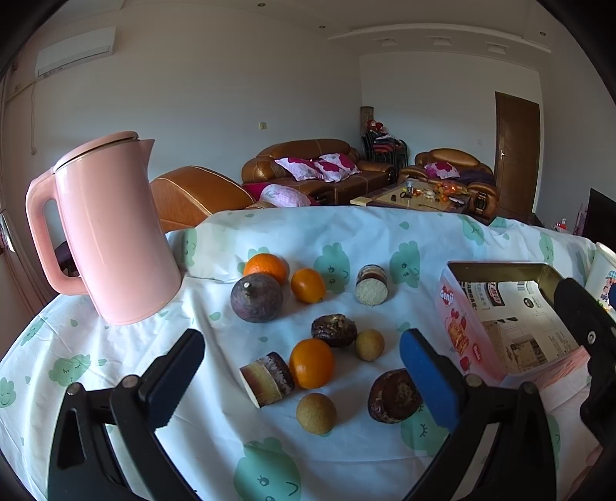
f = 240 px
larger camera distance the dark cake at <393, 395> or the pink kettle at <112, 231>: the pink kettle
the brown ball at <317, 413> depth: 124mm
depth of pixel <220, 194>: 1075mm
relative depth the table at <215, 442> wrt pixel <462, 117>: -2620mm
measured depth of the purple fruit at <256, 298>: 208mm
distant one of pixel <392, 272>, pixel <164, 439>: pixel <392, 272>
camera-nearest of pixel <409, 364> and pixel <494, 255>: pixel <409, 364>
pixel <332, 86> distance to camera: 3090mm
